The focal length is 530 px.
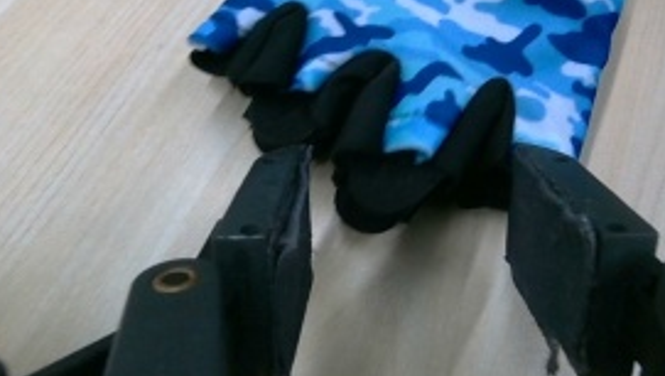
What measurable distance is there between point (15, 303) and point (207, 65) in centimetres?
6.6

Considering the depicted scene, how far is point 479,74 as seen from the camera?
10.6 cm

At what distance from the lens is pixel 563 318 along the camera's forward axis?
76mm

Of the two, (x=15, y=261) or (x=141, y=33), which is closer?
(x=15, y=261)

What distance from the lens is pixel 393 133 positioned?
0.099 m

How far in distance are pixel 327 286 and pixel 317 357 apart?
0.58 inches

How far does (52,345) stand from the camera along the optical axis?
4.67 inches

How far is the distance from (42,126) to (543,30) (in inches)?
4.84

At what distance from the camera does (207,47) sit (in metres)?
0.118

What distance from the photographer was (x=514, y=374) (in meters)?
0.111

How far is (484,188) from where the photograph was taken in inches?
4.39

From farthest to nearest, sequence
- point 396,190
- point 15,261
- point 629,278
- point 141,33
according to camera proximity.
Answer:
point 141,33, point 15,261, point 396,190, point 629,278

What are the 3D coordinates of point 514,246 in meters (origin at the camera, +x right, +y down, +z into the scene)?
(0.032, 0.010, 0.092)

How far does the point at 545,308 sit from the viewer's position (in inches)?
3.18

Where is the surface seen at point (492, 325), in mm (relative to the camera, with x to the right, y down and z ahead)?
(34, 29, 114)

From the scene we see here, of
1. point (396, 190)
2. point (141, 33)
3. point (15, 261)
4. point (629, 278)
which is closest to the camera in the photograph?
point (629, 278)

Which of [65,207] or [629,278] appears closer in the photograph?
[629,278]

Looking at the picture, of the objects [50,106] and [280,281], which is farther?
[50,106]

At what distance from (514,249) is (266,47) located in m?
0.065

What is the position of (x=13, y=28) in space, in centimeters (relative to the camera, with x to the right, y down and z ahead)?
(-8.8, -4.5, 15.1)

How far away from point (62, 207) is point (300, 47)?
0.223 feet

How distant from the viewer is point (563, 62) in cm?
10.8
